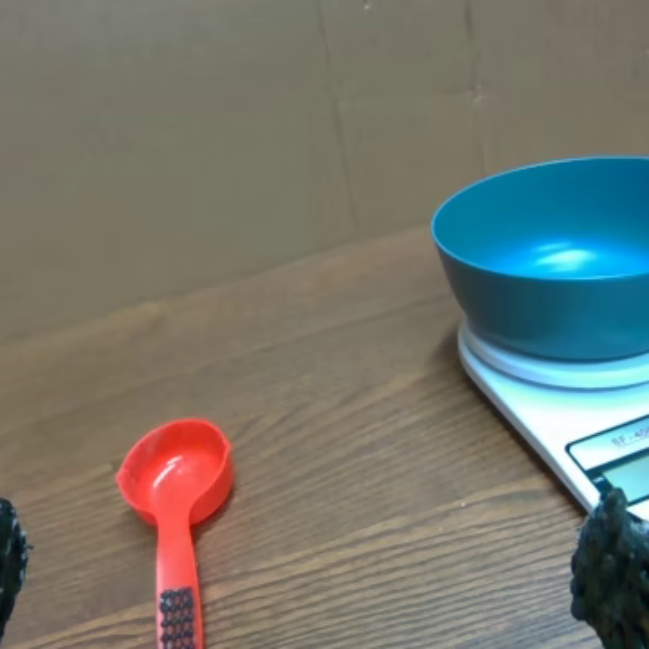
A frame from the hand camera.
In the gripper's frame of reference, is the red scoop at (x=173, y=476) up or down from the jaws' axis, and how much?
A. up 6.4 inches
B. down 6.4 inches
B. down 6.4 inches
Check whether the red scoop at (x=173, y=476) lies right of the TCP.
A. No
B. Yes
A. No
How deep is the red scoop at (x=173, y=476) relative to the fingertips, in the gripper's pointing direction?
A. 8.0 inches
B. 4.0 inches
A. 8.0 inches
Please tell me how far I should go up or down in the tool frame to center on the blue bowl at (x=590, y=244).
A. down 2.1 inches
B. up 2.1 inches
A. down 2.1 inches
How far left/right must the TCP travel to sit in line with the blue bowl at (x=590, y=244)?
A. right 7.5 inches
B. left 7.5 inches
A. right 7.5 inches
